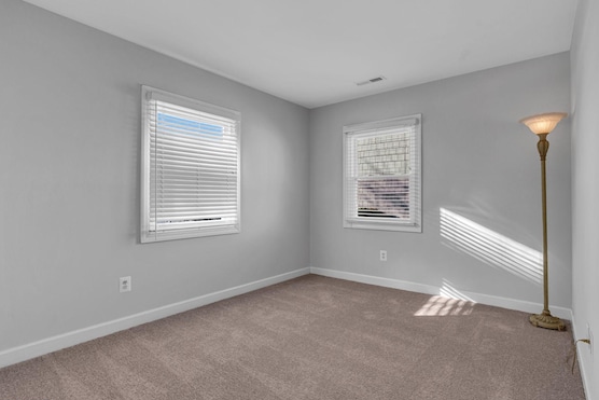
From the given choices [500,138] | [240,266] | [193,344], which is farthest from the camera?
[240,266]

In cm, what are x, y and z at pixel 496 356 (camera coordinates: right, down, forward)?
(140, 111, 222)

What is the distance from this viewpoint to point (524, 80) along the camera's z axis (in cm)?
304

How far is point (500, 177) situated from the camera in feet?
10.4

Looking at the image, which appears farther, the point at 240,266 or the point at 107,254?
the point at 240,266

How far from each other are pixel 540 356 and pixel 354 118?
10.5 ft

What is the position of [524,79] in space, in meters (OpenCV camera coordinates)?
(2.22, -1.19, 3.04)

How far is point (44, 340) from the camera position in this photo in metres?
2.44

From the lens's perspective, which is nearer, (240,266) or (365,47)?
(365,47)

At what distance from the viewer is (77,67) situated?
2.58 metres

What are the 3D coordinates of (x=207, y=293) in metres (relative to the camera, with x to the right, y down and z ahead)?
(-0.97, 0.99, 3.49)

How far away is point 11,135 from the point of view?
2.29m

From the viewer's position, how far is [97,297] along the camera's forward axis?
2.71 meters

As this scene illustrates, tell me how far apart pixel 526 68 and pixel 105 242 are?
13.7 feet

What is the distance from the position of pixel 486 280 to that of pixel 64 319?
3788 millimetres

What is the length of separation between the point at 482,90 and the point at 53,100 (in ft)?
12.6

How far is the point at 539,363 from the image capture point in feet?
6.89

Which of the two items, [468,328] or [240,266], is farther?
[240,266]

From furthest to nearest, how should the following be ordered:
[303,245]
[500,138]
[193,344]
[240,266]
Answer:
[303,245]
[240,266]
[500,138]
[193,344]

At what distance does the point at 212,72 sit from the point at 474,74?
2.82m

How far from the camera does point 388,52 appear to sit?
9.74 feet

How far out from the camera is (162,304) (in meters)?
3.12

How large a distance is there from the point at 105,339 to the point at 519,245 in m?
3.80
